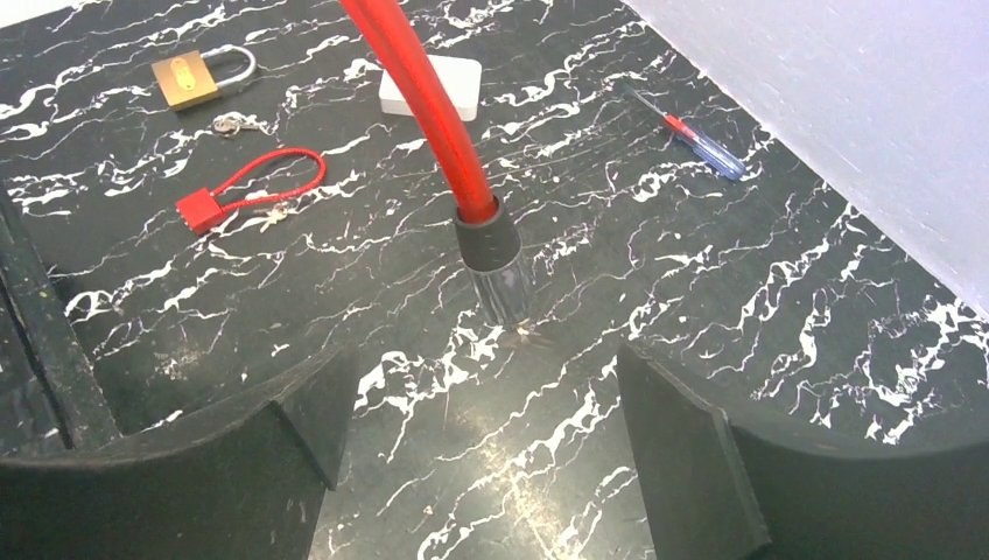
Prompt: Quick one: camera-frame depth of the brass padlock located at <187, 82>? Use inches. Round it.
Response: around 21 in

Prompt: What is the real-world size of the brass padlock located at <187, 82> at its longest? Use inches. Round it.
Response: around 4 in

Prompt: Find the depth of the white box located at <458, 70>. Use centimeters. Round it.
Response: around 55 cm

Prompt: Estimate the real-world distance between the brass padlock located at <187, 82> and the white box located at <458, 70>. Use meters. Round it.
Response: around 0.28 m

